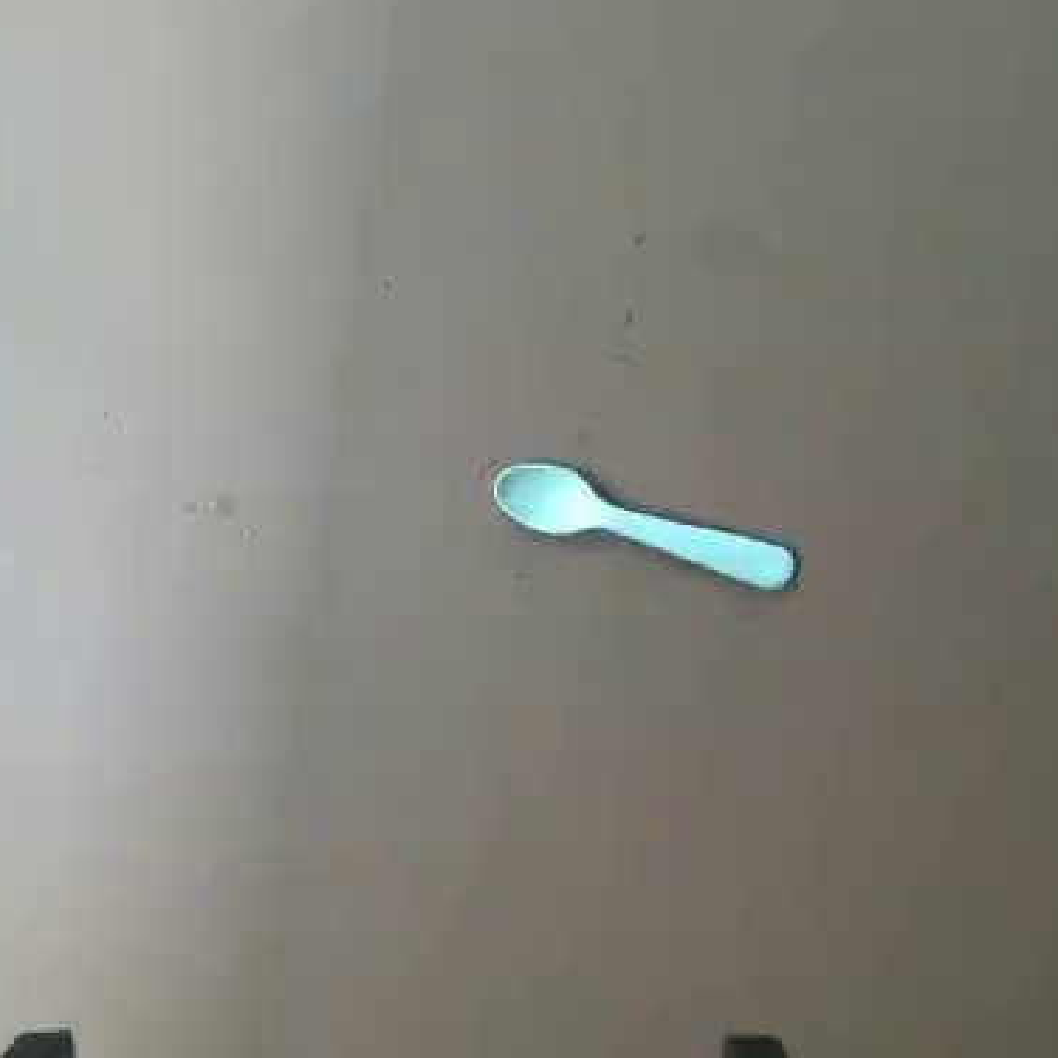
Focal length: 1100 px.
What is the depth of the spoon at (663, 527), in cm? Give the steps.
True size ~ 15.8 cm
Opposite edges: (494, 484), (797, 562)
Apparent size = sqrt((797 - 494)**2 + (562 - 484)**2) = 313 px
Distance = focal length * true size / apparent size = 1100 * 15.8 / 313 = 55.5 cm
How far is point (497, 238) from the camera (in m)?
0.521
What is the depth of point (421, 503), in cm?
55.1
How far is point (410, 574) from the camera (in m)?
0.560
